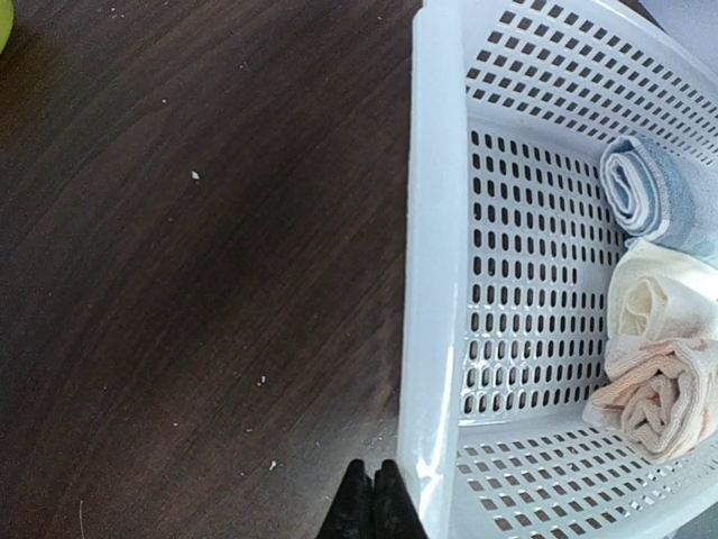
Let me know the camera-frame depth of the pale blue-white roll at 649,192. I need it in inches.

7.7 in.

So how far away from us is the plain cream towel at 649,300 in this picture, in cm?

19.8 cm.

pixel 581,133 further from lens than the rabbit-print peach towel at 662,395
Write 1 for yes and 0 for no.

1

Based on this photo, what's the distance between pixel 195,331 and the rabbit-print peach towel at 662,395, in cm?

26.6 cm.

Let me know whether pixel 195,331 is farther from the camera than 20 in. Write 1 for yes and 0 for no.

0

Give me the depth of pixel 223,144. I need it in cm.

18.7 cm.

